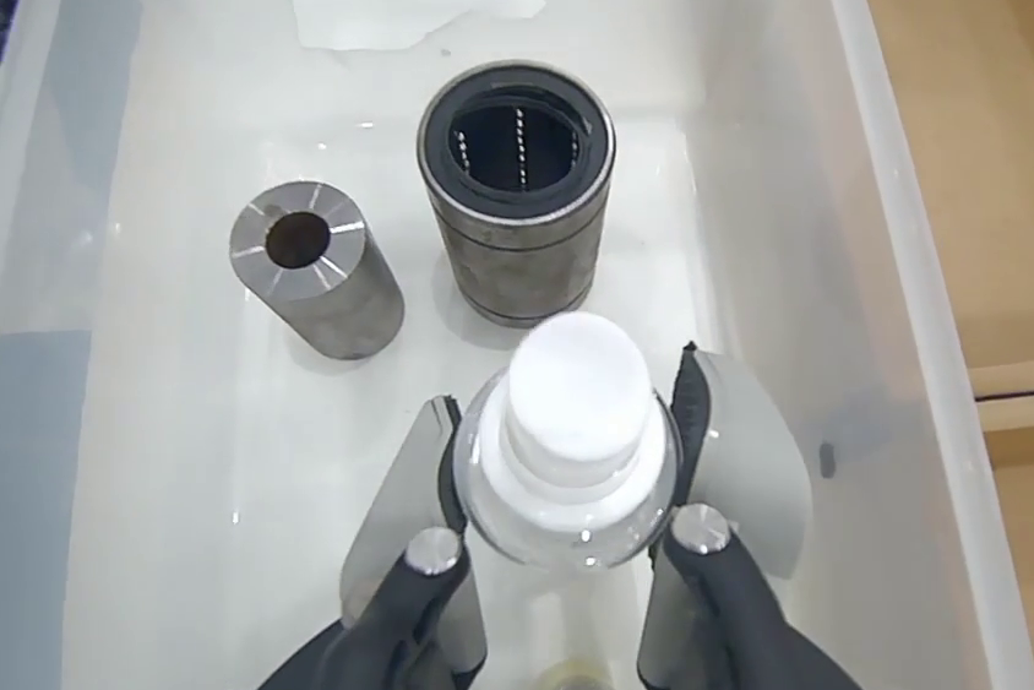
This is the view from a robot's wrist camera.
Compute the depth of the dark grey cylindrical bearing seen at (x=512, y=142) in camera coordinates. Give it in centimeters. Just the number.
16.7
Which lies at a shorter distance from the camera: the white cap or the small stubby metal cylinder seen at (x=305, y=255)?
white cap
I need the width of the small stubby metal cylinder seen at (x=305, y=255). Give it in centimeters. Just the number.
3.5
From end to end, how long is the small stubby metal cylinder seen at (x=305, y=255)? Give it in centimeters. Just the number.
5.7
